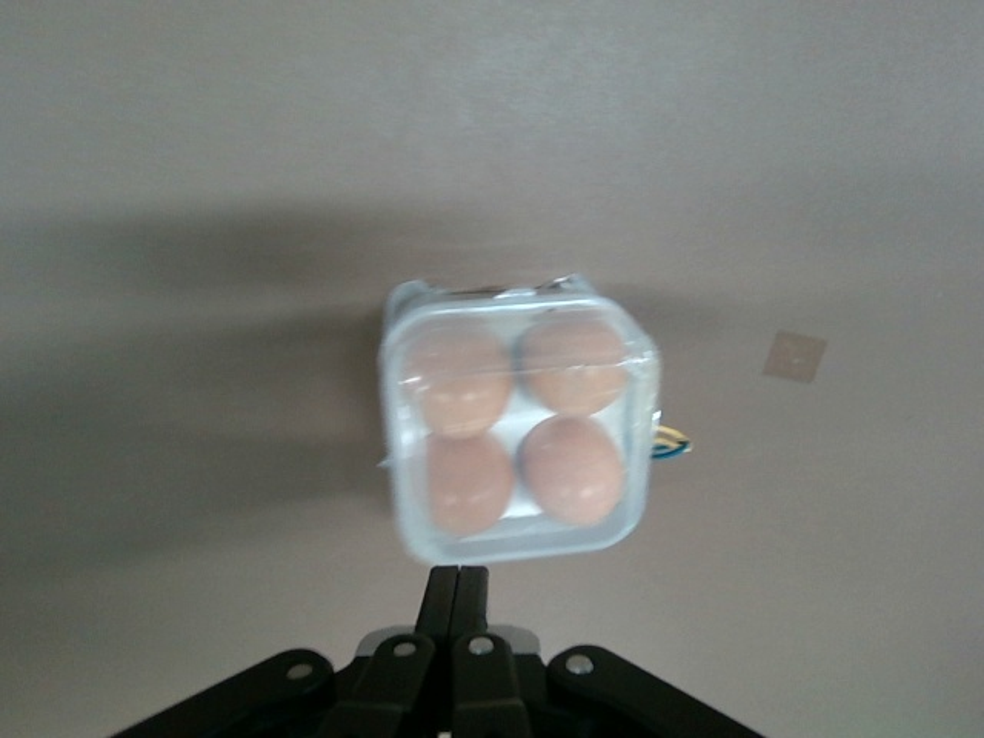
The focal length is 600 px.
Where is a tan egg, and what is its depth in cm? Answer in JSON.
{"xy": [572, 352], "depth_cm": 21.8}
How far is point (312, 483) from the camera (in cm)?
27.7
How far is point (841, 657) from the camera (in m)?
0.376
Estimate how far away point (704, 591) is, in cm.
33.9
